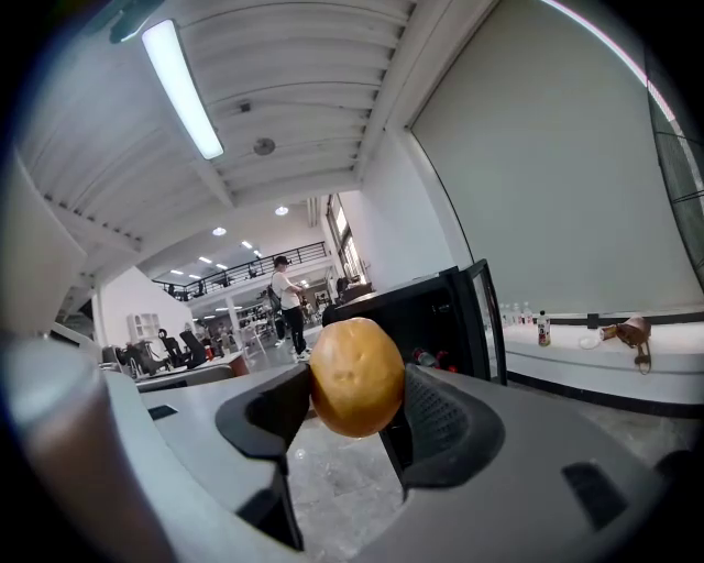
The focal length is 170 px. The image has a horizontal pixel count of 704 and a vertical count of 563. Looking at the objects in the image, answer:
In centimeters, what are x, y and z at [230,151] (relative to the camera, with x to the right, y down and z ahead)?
(-140.1, -150.1, 131.3)

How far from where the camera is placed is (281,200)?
2.248 metres

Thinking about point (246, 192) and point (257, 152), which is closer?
point (257, 152)

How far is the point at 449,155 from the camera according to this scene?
1.201 m

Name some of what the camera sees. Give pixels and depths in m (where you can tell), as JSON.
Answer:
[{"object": "fruit", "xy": [356, 377], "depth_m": 0.085}, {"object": "fridge", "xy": [424, 319]}]

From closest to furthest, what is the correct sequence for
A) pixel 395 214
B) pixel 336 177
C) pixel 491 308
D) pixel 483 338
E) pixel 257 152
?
pixel 483 338
pixel 491 308
pixel 257 152
pixel 395 214
pixel 336 177

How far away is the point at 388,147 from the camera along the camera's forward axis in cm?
162.6

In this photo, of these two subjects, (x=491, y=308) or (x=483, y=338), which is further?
(x=491, y=308)

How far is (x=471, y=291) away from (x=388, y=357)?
0.406 meters

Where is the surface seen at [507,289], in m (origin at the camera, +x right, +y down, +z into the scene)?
(1.302, 0.047, 1.127)

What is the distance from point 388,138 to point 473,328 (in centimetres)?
216.1

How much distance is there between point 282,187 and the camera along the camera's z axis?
2.184 m

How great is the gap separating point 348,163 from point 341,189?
17.34 inches

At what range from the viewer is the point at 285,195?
2.201m

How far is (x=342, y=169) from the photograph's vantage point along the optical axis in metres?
2.429

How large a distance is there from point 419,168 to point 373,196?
3.353ft

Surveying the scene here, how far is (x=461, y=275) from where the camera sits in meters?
0.398

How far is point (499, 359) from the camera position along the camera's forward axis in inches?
24.19
